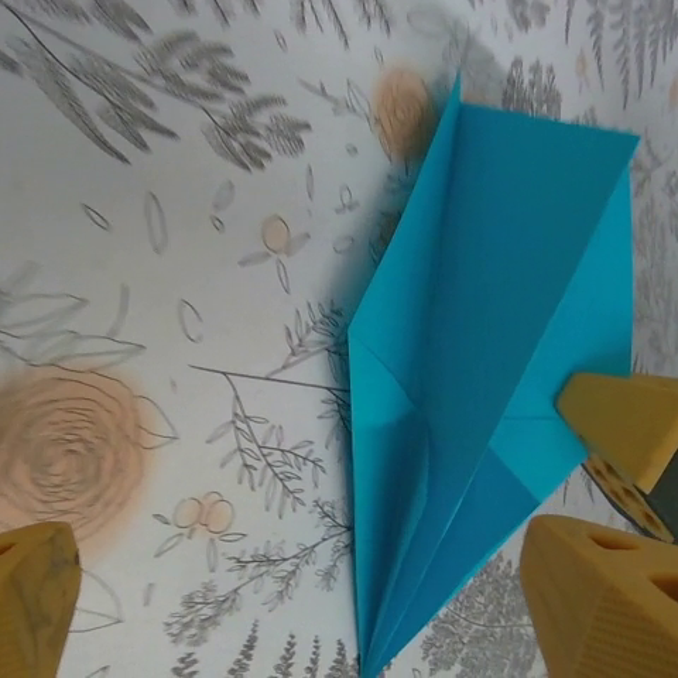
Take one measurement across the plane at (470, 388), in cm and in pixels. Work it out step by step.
Real size: about 18.4 cm
Edge pixels: (357, 649), (586, 126)
Apparent size = sqrt((586 - 357)^2 + (649 - 126)^2) = 571 px
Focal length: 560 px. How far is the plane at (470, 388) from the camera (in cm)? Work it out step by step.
Depth = focal length * real size / apparent size = 560 * 18.4 / 571 = 18.0 cm
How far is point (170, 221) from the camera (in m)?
0.129
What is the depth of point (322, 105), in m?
0.154
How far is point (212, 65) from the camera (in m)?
0.130
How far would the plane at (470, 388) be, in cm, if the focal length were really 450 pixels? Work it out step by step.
Depth = focal length * real size / apparent size = 450 * 18.4 / 571 = 14.5 cm
